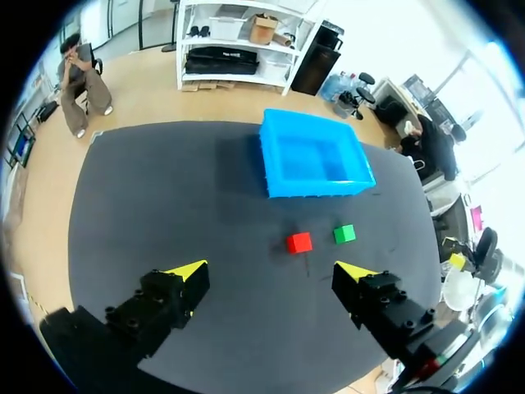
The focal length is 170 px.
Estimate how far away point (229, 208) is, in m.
0.287
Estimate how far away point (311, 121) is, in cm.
33.9
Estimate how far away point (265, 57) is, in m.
1.245
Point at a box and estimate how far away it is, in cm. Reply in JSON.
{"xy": [317, 184], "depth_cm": 26.9}
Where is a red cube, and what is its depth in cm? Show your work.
Pixel: (299, 243)
Endpoints: (296, 233), (301, 253)
Size in the image = √((301 − 296)² + (253 − 233)²) = 21 px
Actual size ≈ 3.3 cm
Depth = focal length × actual size ÷ size in the image = 170 × 3.3 ÷ 21 = 26.7 cm
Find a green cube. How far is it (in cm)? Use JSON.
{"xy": [344, 234], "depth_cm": 29.8}
